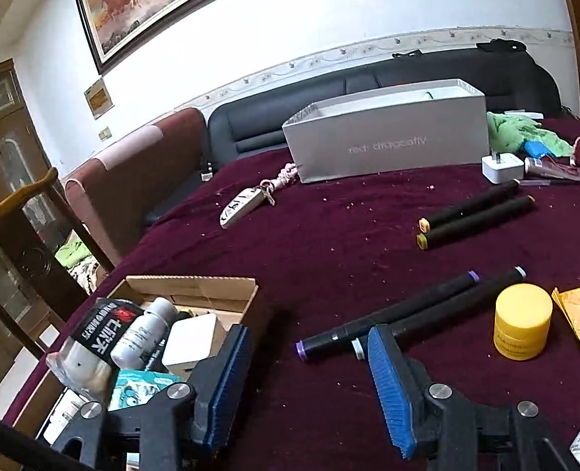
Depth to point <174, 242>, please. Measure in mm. 450 mm.
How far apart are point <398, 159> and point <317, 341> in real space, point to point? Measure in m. 0.293 m.
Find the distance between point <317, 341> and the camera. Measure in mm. 202 mm.
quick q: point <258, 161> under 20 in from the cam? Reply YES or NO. NO.
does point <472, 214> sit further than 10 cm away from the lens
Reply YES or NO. YES.
